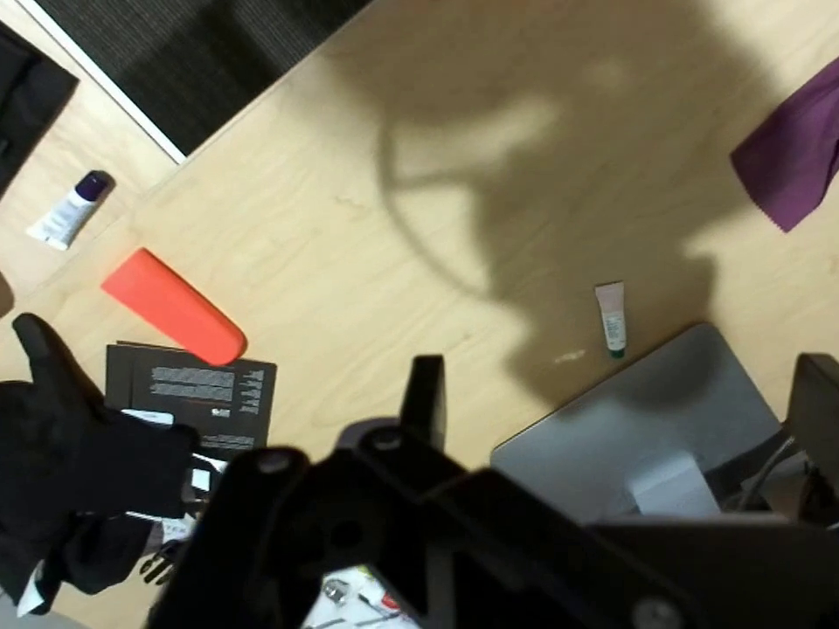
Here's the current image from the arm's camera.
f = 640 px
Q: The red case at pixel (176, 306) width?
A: 4.3 cm.
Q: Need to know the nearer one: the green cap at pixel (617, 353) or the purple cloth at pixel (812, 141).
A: The purple cloth.
